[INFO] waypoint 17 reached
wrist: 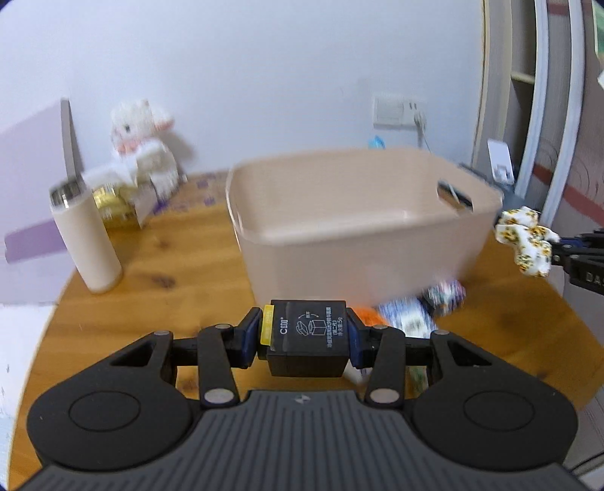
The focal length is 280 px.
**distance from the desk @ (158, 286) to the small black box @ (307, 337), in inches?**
11.4

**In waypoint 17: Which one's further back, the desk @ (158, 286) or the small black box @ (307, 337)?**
desk

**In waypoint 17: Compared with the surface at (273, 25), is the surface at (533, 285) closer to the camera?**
yes

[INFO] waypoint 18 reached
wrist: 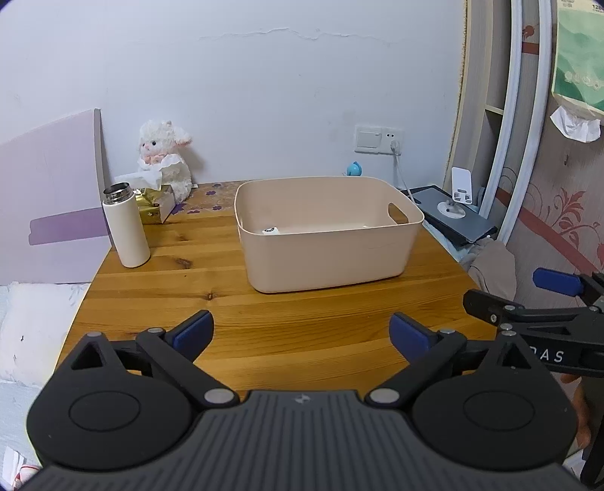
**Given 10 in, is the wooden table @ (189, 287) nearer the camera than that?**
no

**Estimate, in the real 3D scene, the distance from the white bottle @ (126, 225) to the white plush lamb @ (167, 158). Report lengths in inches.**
11.4

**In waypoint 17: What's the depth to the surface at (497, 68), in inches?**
23.6

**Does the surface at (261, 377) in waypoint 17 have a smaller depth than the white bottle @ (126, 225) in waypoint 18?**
yes

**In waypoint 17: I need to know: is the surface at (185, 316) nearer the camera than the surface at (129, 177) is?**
yes

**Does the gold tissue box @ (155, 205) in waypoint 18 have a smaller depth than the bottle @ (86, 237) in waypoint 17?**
no

